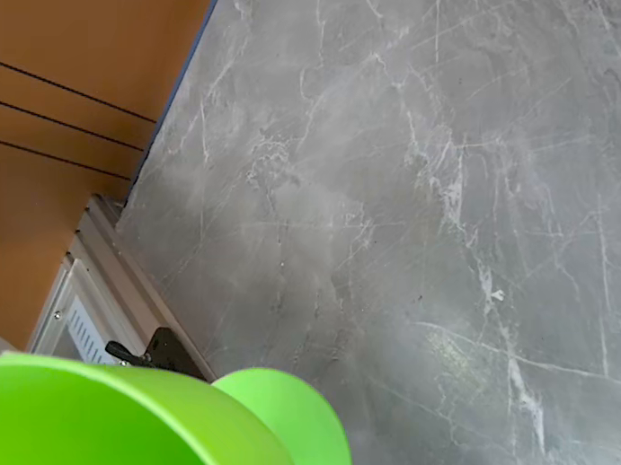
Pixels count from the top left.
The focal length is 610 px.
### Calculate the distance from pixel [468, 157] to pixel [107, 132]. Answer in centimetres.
43.6 cm

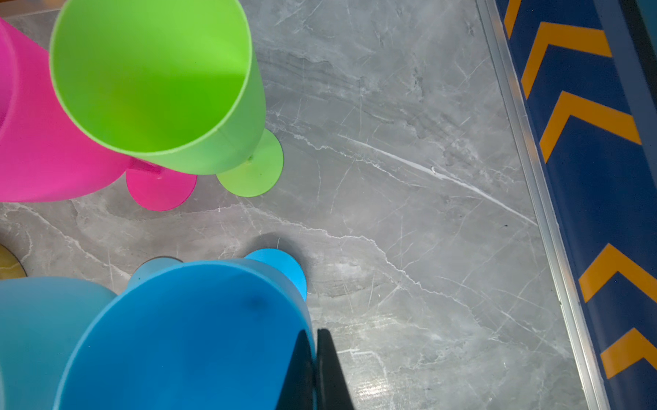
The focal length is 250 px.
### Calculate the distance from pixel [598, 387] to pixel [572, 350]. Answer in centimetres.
9.6 cm

